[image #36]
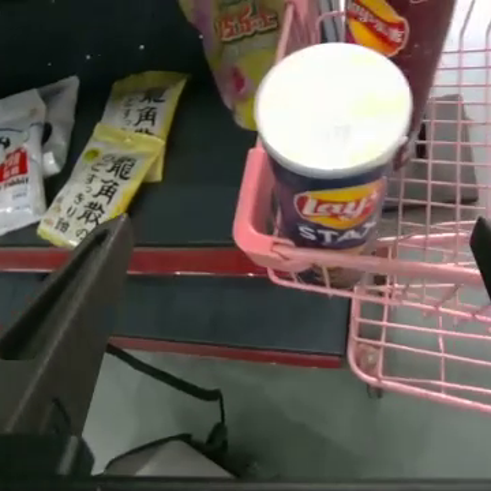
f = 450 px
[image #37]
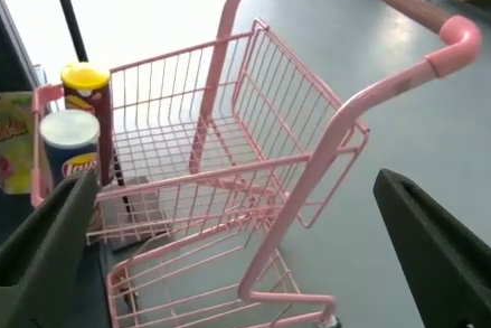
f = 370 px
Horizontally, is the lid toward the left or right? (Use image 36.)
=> right
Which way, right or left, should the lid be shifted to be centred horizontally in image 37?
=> right
